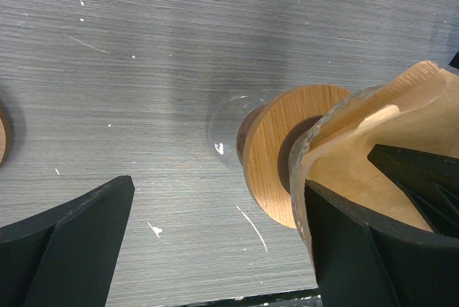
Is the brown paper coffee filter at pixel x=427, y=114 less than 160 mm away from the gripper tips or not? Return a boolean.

true

